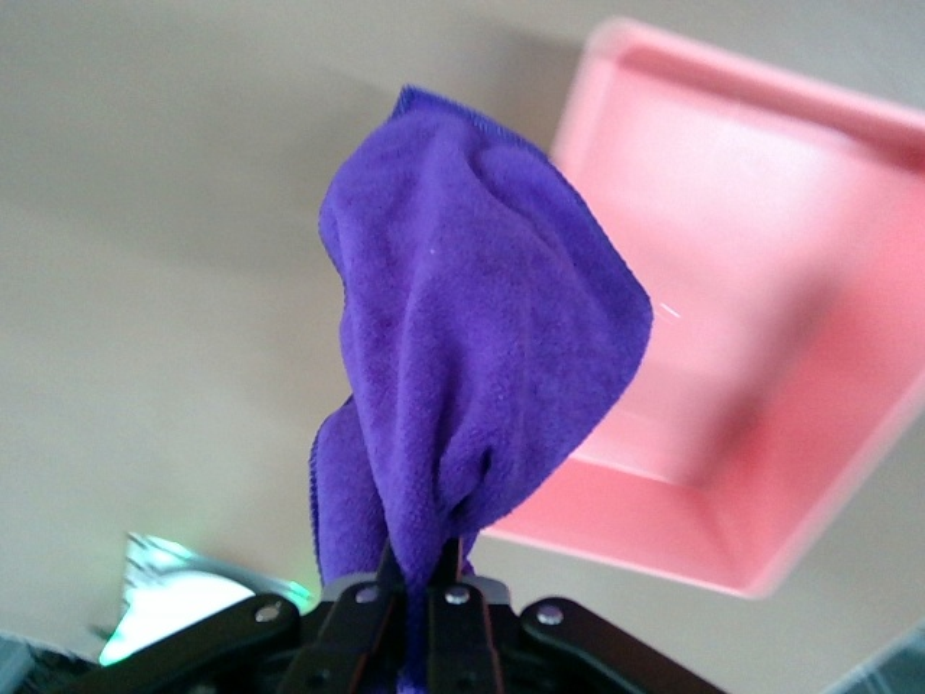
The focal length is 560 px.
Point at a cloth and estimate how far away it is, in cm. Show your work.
Pixel: (496, 324)
Opposite edges: (341, 338), (643, 349)
Apparent size = sqrt((643 - 341)**2 + (349 - 338)**2) = 302 px
Real size ~ 8.2 cm
Distance = focal length * real size / apparent size = 560 * 8.2 / 302 = 15.2 cm
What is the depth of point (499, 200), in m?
0.160
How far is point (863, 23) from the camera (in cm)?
31.7
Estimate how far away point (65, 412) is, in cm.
51.3
